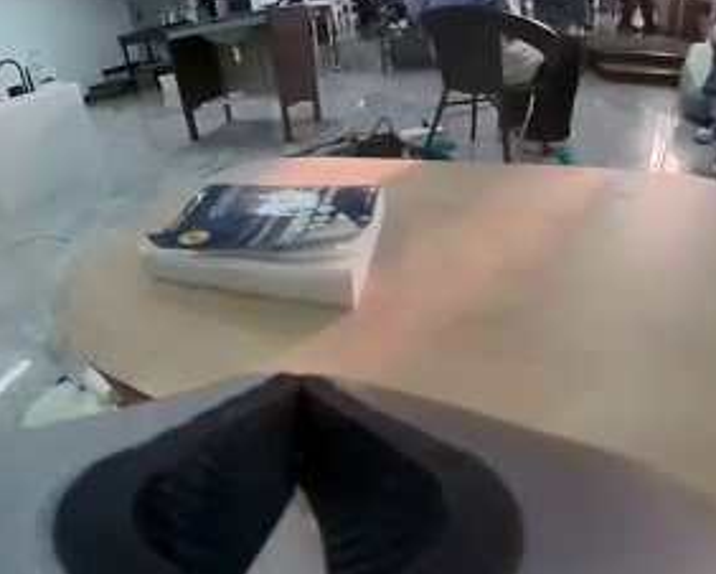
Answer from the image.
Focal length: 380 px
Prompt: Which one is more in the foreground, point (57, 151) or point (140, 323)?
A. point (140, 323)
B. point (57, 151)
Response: A

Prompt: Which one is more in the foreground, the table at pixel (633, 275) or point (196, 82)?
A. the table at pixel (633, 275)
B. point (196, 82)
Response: A

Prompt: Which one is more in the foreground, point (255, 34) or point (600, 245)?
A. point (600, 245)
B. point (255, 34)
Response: A

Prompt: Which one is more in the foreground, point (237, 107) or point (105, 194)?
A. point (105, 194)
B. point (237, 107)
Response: A

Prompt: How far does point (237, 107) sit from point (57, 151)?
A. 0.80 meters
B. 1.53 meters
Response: B

